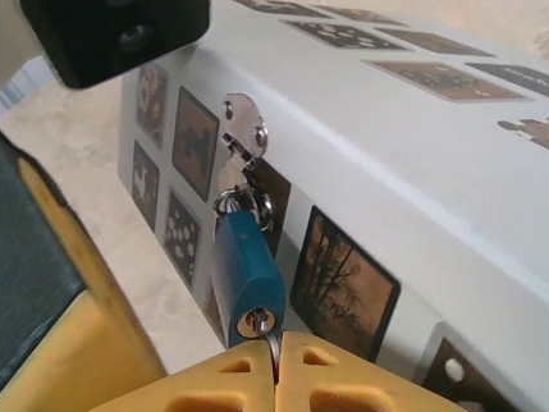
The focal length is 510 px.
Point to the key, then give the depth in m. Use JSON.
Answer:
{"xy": [274, 343], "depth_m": 0.090}

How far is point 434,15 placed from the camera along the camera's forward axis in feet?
1.33

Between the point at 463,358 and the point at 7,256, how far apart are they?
70mm

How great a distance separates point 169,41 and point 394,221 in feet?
0.26

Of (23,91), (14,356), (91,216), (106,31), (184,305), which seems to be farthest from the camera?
(23,91)

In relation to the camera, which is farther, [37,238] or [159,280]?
[159,280]

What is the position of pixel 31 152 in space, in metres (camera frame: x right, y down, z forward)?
(-0.239, -0.053, 0.492)

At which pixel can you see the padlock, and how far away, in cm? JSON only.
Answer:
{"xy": [248, 279], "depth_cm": 10.1}

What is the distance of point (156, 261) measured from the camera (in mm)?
334

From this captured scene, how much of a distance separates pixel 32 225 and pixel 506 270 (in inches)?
2.67

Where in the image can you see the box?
(483, 170)

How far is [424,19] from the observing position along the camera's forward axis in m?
0.41

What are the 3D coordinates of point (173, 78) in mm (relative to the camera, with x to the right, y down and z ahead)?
(-30, -39, 150)

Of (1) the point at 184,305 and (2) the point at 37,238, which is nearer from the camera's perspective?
(2) the point at 37,238

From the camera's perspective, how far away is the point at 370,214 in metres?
0.09

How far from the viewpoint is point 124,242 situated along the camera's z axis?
0.36 meters

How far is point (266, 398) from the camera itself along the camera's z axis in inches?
2.80

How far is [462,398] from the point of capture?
0.08m

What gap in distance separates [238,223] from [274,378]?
0.146 feet

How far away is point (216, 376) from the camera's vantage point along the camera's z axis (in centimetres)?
7.7
